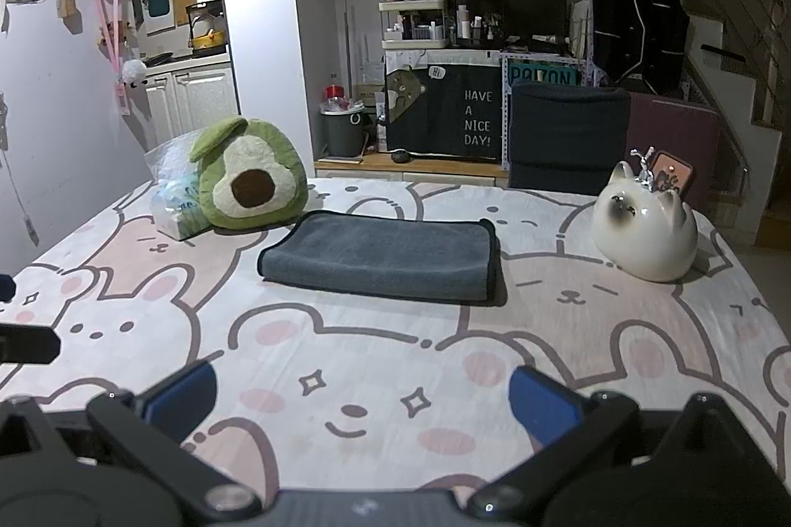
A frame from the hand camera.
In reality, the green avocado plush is 16.8 cm wide.
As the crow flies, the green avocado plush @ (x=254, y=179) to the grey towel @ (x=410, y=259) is 28.5 cm.
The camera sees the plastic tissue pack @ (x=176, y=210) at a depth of 69.1 cm.
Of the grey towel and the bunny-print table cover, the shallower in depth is the bunny-print table cover.
